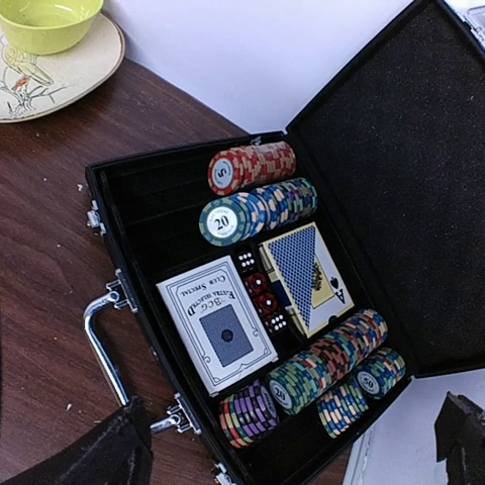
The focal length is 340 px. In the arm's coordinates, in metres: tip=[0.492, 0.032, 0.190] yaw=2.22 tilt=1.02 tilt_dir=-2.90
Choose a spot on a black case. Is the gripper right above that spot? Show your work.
Black case: at (447, 219)
Going straight down, the gripper lands at: (180, 410)
Gap right in the picture ≈ 0.174 m
Gap up in the picture ≈ 0.143 m
Picture right, in the arm's axes = (cos(yaw), sin(yaw)) = (cos(2.22), sin(2.22)) = (-0.605, 0.797)
Picture up, in the arm's axes = (-sin(yaw), cos(yaw)) = (-0.797, -0.605)
Move = gap right * picture right + gap up * picture up = 0.174 * (-0.605, 0.797) + 0.143 * (-0.797, -0.605) = (-0.219, 0.052) m
New position = tip + move = (0.492, 0.032) + (-0.219, 0.052) = (0.273, 0.084) m
Distance to move = sqrt((-0.219)^2 + 0.052^2) = 0.225 m
Lined up (within 0.02 m)? 0.225 >= 0.02, so no
